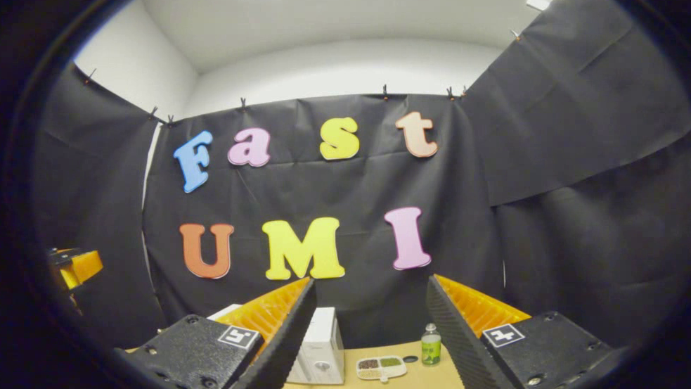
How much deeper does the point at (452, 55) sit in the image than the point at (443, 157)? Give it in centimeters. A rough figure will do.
57

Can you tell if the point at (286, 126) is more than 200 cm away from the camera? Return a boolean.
false

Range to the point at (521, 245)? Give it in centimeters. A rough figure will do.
72

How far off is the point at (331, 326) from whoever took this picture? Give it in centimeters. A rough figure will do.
60

